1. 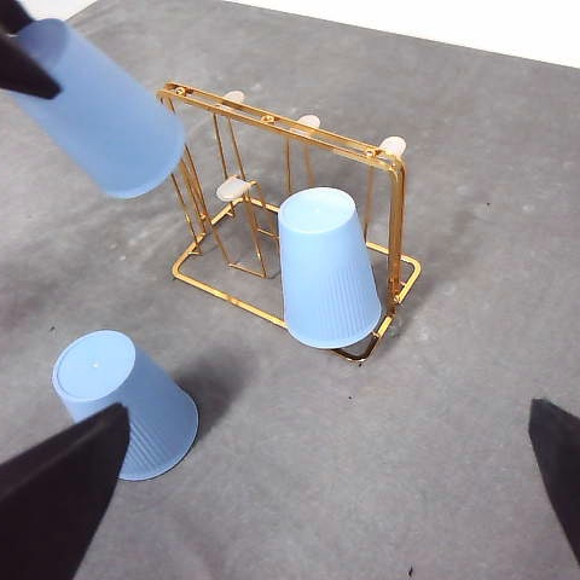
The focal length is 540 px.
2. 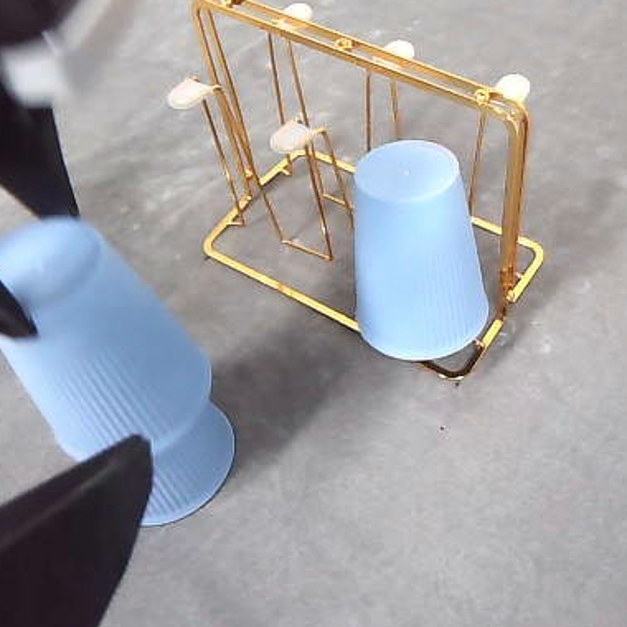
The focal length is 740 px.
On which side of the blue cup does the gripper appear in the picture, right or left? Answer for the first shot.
Right.
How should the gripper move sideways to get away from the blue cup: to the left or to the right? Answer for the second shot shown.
Right.
